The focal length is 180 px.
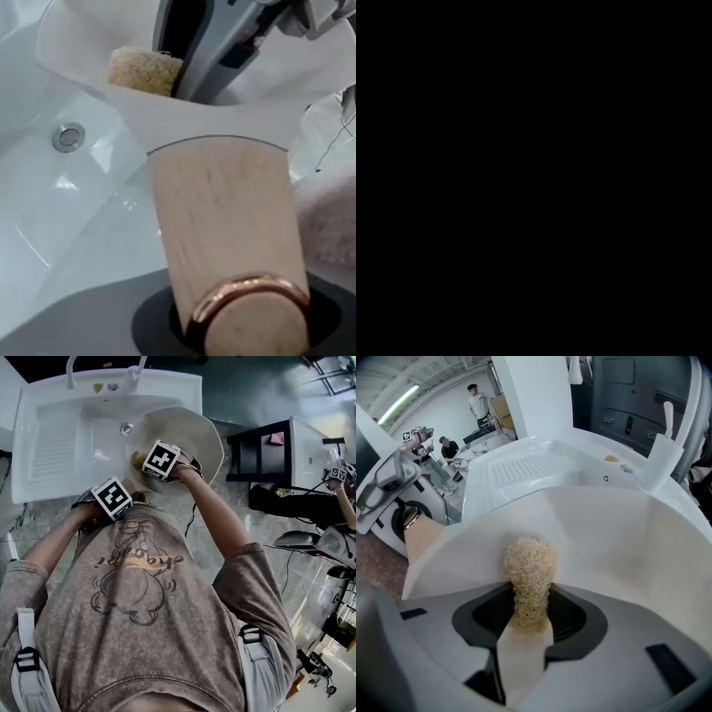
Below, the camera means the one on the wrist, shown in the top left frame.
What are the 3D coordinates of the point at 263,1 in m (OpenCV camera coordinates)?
(0.031, -0.082, 0.057)

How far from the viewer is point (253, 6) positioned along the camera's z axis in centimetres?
6.3

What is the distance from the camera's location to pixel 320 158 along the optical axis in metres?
1.211

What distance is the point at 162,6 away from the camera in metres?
0.122

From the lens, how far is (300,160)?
1171 mm

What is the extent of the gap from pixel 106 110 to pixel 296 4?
0.363 m

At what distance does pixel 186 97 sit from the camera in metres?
0.124

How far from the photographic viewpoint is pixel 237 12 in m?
0.070

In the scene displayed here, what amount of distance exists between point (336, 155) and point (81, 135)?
185.1 centimetres

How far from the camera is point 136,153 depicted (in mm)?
323

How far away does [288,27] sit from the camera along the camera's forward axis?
0.094 metres

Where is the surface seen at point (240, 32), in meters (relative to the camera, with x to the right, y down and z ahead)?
(0.026, -0.078, 0.077)

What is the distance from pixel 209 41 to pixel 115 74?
0.204 ft

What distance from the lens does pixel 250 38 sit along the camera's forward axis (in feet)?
0.314

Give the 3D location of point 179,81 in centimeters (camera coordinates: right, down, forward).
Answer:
(-0.3, -6.7, 12.5)
